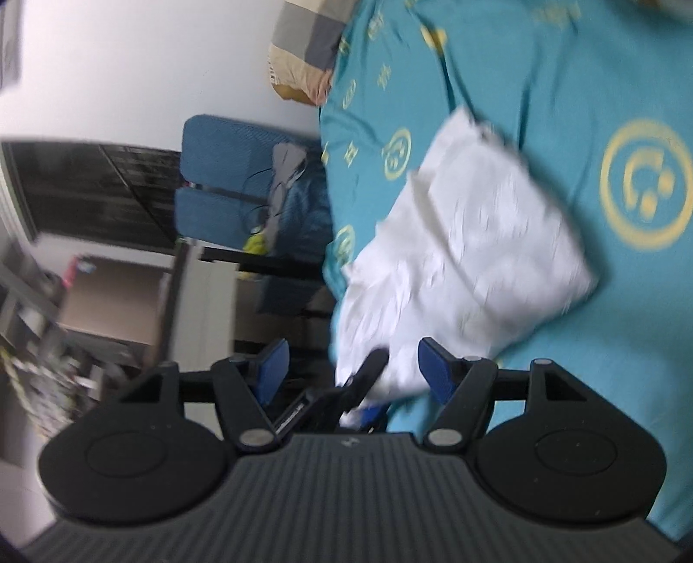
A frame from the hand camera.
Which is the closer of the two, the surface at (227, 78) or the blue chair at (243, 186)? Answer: The surface at (227, 78).
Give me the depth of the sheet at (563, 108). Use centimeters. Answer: Roughly 18.1 cm from the viewpoint.
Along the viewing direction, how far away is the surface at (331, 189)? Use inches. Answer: The surface at (331, 189) sits about 28.2 in away.
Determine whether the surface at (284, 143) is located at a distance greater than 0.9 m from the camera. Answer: Yes
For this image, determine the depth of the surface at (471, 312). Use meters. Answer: 0.191 m, roughly.
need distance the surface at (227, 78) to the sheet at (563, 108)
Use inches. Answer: About 51.4 in, straight-line.
